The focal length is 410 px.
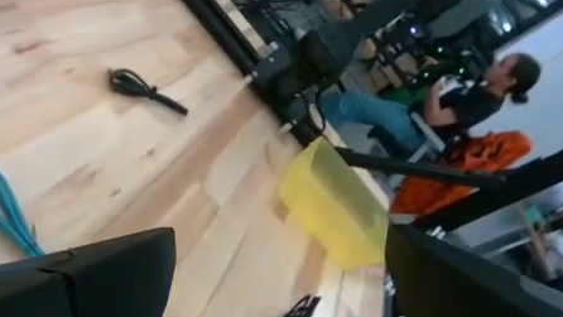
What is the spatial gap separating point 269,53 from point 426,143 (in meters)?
1.460

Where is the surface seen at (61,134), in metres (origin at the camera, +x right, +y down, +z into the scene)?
(-0.205, -0.023, 0.362)

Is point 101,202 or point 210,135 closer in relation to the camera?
point 101,202

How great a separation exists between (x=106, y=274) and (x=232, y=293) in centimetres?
37.8

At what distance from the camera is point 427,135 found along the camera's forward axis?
2.096m

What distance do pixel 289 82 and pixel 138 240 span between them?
657 millimetres

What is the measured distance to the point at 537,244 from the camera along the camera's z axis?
3.752 metres

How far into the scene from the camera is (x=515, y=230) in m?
4.260

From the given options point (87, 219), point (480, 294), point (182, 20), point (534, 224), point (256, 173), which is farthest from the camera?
point (534, 224)

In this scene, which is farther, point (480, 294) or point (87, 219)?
point (87, 219)

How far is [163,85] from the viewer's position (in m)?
0.529

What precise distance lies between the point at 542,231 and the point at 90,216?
4334 mm

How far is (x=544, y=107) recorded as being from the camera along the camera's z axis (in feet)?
12.776

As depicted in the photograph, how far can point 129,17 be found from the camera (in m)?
0.548

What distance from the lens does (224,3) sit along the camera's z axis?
826 mm

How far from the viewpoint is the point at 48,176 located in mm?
330

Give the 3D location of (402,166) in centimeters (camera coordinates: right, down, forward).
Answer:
(21.3, 1.4, 75.7)

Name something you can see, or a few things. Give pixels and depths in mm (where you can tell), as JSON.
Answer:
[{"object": "yellow bin", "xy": [331, 200], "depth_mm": 584}, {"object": "short black cable", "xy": [147, 89]}]
